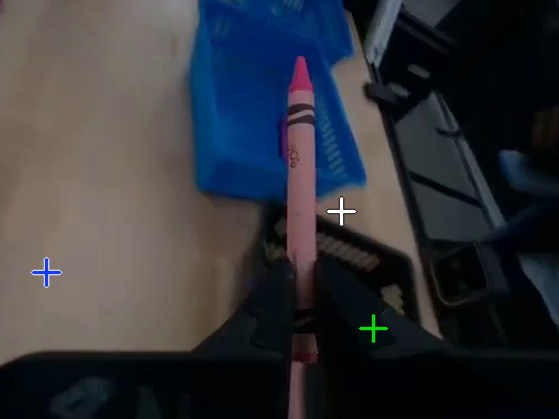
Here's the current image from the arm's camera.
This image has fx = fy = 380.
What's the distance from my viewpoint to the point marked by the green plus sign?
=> About 2.6 in.
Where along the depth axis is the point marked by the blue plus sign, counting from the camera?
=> About 7.2 in from the camera.
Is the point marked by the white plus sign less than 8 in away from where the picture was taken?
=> No.
